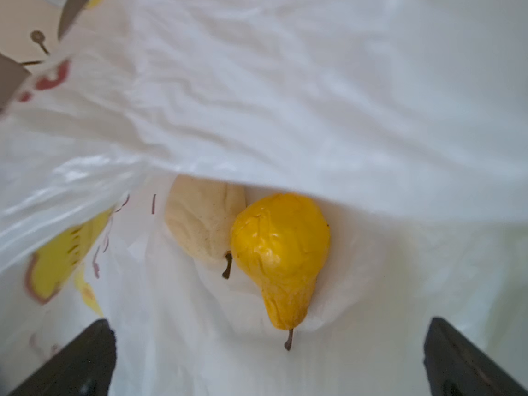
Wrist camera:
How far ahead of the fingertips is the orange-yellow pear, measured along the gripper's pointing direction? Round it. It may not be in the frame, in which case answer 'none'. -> 3 inches
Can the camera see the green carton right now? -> Nope
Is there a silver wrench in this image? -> Nope
